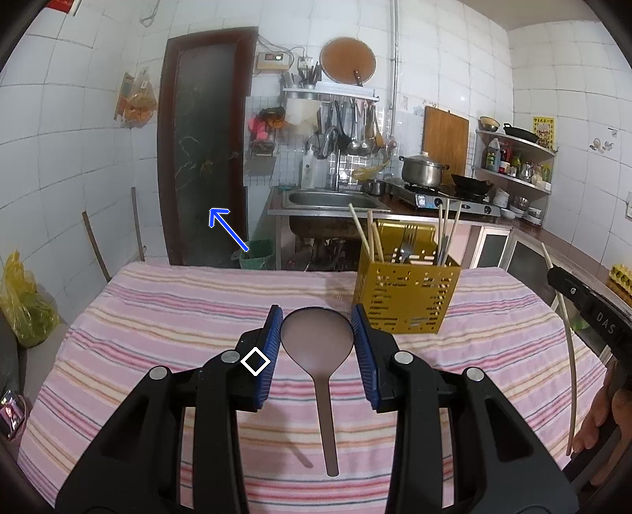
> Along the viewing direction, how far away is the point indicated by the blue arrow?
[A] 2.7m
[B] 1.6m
B
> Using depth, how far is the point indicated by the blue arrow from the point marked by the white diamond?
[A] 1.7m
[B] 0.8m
A
